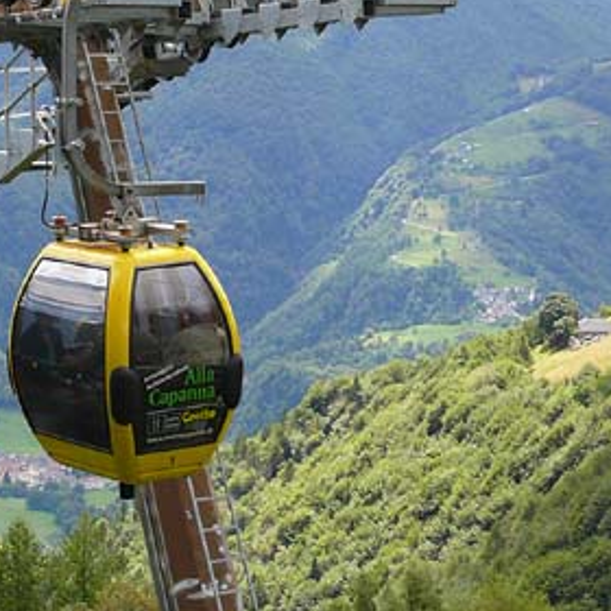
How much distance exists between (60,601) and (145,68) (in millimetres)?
13828

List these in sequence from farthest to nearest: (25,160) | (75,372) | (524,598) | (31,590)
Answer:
(524,598) > (31,590) > (25,160) > (75,372)

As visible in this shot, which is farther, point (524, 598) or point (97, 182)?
point (524, 598)

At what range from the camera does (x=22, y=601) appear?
30.7 m

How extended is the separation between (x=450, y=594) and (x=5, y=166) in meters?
54.8

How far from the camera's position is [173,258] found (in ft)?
50.0

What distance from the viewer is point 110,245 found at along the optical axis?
15298 millimetres

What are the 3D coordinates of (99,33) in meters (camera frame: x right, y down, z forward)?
(-1.80, -2.37, 17.61)

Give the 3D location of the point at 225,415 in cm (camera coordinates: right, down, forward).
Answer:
(-63, 87, 1582)

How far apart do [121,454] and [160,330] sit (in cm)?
104

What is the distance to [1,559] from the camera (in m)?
30.9

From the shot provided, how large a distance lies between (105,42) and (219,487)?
14.4 ft

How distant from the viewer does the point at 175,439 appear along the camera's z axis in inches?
607

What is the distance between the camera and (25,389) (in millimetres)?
15942

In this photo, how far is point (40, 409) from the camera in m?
15.8

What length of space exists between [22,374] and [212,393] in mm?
1590

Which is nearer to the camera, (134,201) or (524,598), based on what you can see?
(134,201)

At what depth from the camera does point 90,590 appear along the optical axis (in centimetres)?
3163

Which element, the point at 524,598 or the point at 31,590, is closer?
the point at 31,590

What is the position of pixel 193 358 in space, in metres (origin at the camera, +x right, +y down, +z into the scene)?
(-0.85, 0.40, 15.21)

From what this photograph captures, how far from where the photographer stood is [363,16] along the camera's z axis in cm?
1558

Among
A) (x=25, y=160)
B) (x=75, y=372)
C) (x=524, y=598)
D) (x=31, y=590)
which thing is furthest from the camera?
(x=524, y=598)

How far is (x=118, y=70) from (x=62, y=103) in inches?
47.0
